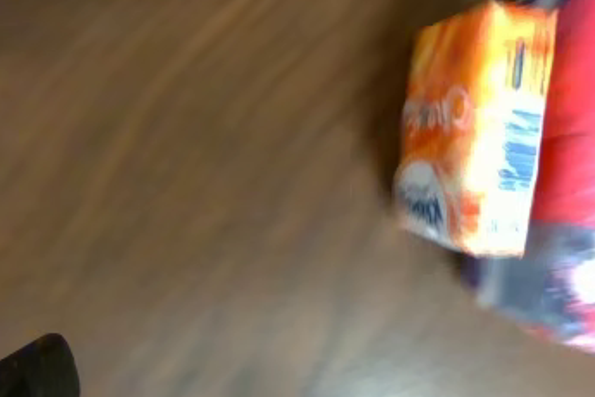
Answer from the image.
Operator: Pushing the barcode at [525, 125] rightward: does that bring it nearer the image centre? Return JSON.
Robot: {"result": "no"}
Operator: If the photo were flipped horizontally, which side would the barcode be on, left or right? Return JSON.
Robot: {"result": "left"}
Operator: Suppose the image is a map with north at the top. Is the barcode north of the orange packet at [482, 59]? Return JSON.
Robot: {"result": "no"}
